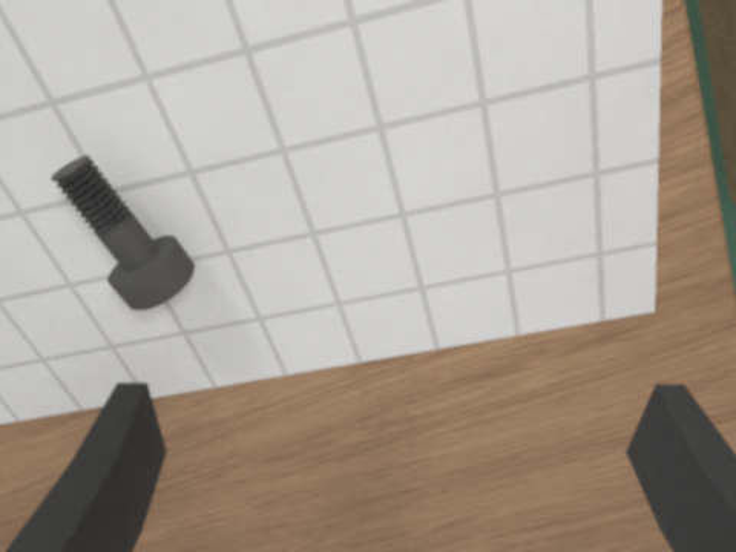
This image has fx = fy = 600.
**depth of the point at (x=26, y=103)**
21 centimetres

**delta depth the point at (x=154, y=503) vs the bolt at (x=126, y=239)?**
13 centimetres

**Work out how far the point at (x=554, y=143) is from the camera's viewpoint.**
22 centimetres

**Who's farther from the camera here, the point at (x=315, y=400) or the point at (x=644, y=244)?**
the point at (x=315, y=400)

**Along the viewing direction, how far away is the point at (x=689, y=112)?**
21 centimetres

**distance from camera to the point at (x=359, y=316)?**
27 centimetres

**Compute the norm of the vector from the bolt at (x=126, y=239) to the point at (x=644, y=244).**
20 centimetres

